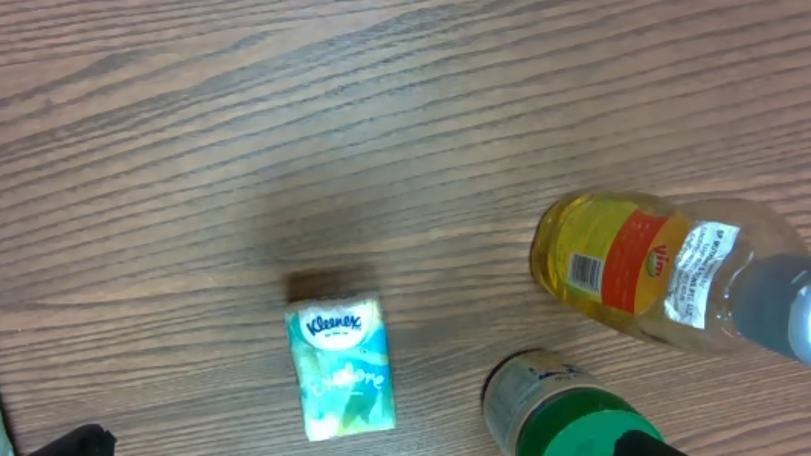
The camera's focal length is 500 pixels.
Once the image is turned upside down by a half-turn rotation, is the teal packet seen at (337, 328) on the right or left of the green-lidded jar?
Answer: right
To shrink the gap between the green-lidded jar and the teal packet seen at (337, 328), which way in the picture should the green-lidded jar be slid, right or left?
Answer: left
Cropping away the upper part of the picture bit by bit, which of the teal packet seen at (337, 328) or the green-lidded jar is the last to remain?
Answer: the green-lidded jar
